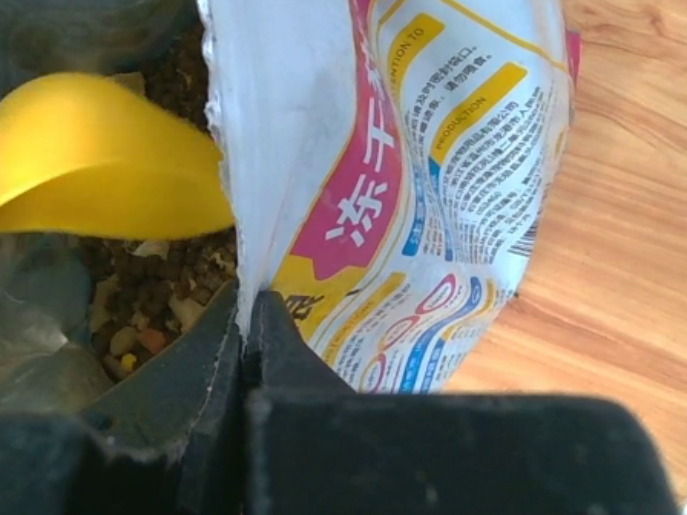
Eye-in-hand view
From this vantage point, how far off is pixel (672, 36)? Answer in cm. 38.6
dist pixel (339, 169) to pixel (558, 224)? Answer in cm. 30.7
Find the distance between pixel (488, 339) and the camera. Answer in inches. 16.9
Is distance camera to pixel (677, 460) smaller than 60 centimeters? Yep.
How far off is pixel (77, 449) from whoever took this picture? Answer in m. 0.037
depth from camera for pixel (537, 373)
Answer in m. 0.433
